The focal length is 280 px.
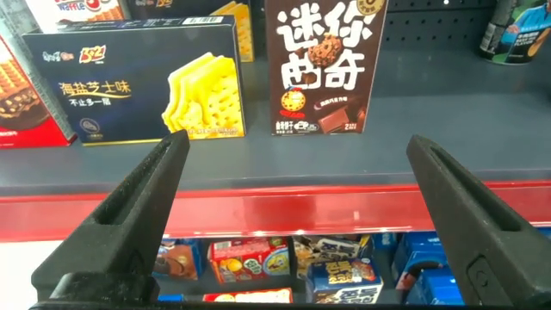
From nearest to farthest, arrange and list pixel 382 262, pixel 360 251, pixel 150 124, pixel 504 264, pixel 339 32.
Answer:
1. pixel 504 264
2. pixel 339 32
3. pixel 150 124
4. pixel 360 251
5. pixel 382 262

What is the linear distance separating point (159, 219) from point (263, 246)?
0.493 meters

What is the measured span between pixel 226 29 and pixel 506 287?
0.215 meters

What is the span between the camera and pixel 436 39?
1.477 ft

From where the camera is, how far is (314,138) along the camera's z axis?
0.910 ft

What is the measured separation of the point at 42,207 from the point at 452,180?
0.963ft

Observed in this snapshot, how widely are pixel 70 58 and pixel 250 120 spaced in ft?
0.538

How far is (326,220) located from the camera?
232 mm

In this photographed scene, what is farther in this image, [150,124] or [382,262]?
[382,262]

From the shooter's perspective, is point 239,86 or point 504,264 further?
point 239,86

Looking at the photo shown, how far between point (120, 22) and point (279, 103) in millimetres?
146

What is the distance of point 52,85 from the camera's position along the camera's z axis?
0.784ft

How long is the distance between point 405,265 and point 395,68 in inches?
14.24

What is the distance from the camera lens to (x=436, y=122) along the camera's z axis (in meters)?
0.296

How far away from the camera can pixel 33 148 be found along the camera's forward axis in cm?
28.4

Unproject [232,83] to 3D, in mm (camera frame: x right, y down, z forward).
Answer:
(-37, -63, 241)

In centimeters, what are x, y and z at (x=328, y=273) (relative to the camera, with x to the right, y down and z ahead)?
(8.3, 18.2, 44.2)

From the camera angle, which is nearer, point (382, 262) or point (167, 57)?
point (167, 57)

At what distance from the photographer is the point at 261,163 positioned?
251mm

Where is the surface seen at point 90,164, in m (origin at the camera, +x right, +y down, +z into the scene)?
(-0.173, 0.007, 0.262)

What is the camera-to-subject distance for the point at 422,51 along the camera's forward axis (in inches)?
17.70

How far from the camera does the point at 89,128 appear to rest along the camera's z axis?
0.269m

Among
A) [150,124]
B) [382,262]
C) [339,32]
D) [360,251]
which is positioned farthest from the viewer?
[382,262]
